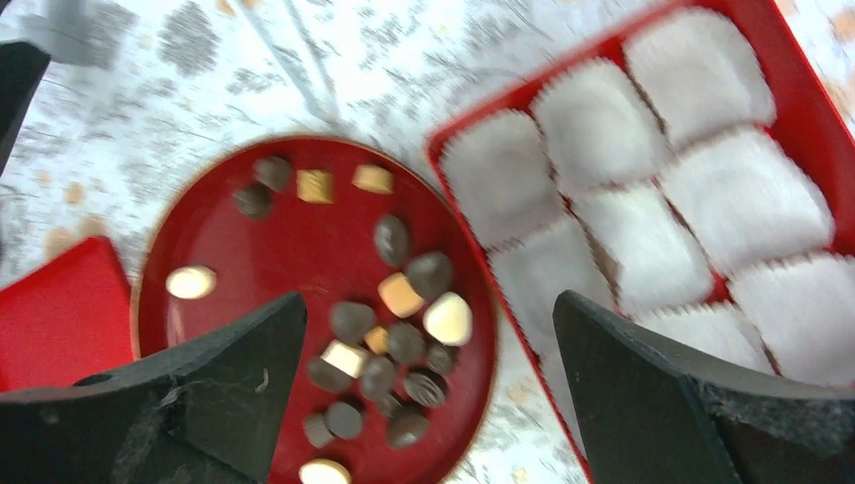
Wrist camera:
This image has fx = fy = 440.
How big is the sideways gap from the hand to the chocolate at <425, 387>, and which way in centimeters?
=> 0.3 centimetres left
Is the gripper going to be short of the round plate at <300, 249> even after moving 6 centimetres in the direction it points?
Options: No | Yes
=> Yes
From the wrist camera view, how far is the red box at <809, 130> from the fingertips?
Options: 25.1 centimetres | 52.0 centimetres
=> 25.1 centimetres
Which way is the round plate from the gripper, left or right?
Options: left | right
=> left
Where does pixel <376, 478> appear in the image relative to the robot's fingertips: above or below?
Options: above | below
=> below
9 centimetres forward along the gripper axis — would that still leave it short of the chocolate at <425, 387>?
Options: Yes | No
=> No
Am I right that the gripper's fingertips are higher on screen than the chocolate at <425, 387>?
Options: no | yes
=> yes
